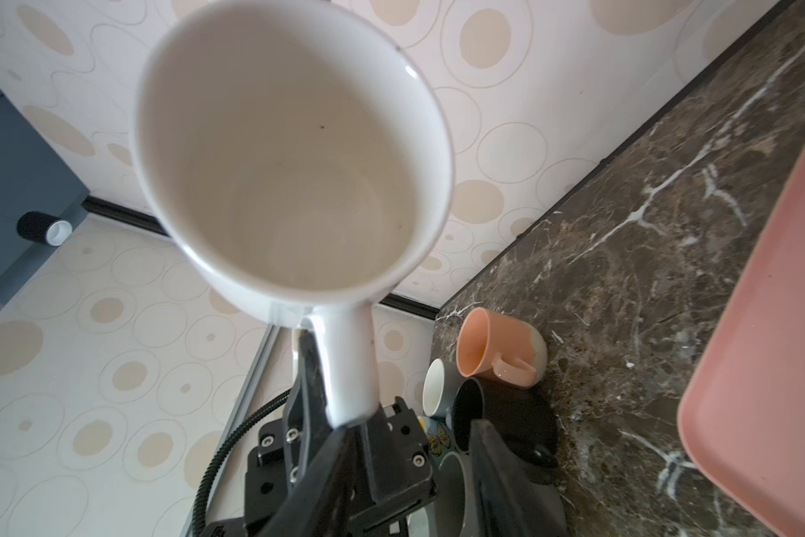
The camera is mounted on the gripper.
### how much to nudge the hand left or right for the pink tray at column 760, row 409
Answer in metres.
0.224 meters to the right

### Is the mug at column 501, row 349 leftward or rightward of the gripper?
Right

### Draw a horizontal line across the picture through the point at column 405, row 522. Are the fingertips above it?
Yes

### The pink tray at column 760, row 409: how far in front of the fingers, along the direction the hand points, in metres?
About 0.069 meters

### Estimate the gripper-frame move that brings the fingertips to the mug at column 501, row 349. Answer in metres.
0.110 meters to the right, then 0.160 meters down, then 0.219 meters forward

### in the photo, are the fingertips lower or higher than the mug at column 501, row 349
Lower

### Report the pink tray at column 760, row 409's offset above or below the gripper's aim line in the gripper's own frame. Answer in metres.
0.075 meters down

